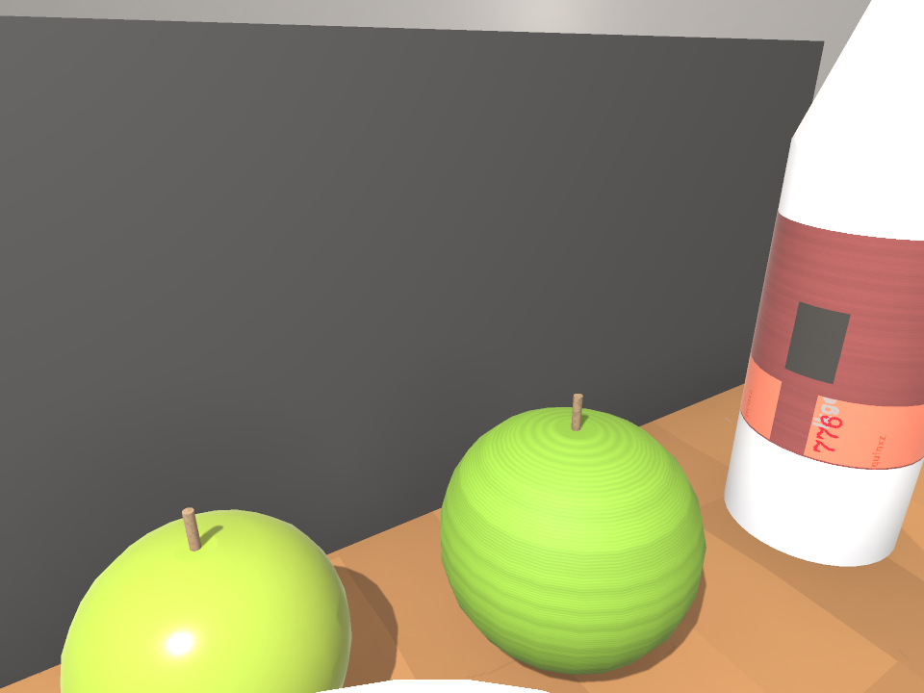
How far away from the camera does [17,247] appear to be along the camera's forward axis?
148 millimetres

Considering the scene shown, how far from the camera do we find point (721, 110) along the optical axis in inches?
10.48

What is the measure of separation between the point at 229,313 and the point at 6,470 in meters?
0.07

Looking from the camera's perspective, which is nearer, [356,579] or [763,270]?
[356,579]

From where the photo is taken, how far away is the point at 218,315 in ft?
0.59

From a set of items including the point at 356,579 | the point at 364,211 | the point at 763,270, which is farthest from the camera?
the point at 763,270

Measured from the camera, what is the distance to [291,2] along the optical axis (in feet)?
7.89

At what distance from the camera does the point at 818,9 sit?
2224mm

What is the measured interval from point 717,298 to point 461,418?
0.492 ft

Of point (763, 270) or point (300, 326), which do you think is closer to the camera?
point (300, 326)

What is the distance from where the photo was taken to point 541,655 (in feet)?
0.53

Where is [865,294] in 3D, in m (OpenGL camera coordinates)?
(0.118, 0.015, -0.187)

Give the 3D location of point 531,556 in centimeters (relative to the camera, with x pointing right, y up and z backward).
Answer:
(1.7, -5.0, -15.3)

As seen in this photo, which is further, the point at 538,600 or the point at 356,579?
the point at 356,579

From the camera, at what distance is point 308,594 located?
0.477 ft

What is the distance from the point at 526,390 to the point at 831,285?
11.3cm

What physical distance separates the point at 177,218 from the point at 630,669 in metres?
0.18

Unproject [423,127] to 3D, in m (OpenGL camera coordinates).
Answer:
(-0.012, 0.067, -0.194)

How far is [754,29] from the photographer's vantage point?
2.27 meters

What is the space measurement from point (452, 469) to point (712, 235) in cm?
15.9

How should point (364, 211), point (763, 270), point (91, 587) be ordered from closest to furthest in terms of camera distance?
1. point (91, 587)
2. point (364, 211)
3. point (763, 270)

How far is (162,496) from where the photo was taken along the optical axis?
18.7 cm

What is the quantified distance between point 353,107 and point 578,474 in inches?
4.64
